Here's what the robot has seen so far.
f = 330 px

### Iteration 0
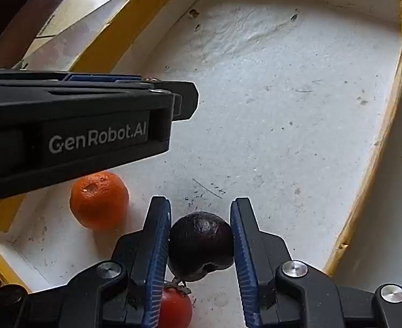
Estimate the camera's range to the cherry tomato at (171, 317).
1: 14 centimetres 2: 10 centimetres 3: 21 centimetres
1
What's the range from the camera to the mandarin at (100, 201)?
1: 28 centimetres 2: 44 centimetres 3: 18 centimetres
3
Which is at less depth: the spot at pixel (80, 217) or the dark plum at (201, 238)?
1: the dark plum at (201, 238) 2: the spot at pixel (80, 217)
1

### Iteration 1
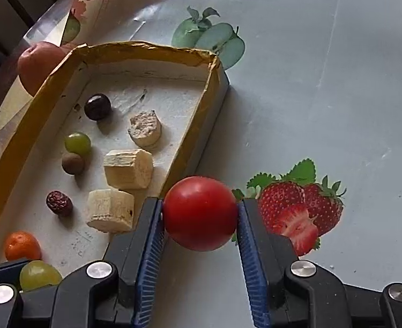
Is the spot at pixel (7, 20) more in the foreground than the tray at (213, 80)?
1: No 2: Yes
1
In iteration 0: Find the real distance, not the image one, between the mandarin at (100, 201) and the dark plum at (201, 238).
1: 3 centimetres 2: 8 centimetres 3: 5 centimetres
2

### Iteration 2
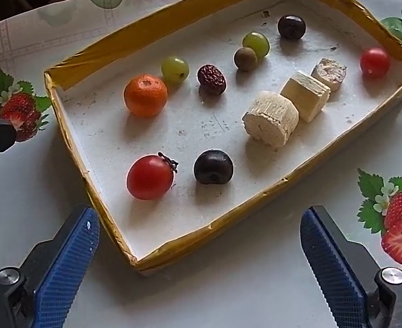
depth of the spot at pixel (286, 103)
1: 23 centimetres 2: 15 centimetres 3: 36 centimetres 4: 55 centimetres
1
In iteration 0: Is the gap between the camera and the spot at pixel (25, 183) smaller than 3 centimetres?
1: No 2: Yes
1
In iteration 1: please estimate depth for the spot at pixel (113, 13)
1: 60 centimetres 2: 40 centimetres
2
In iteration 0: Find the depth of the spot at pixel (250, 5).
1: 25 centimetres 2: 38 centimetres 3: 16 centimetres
1
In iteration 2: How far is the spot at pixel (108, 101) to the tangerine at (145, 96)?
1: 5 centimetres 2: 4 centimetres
1
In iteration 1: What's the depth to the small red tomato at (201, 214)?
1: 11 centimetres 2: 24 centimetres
1
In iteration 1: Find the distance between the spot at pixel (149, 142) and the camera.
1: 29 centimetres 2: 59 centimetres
1
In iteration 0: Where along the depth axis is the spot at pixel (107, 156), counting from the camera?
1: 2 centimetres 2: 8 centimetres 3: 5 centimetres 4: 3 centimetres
2
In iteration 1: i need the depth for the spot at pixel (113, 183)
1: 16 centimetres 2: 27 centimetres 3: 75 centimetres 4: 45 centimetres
2
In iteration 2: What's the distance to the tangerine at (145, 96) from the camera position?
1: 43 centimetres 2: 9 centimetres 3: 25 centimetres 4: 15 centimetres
3
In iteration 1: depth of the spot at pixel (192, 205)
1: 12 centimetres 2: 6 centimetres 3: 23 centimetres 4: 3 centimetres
1
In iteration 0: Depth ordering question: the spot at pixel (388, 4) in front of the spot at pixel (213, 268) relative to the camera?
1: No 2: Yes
1
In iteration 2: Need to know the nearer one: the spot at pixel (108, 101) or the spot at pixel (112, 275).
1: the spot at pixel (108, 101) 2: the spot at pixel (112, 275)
2
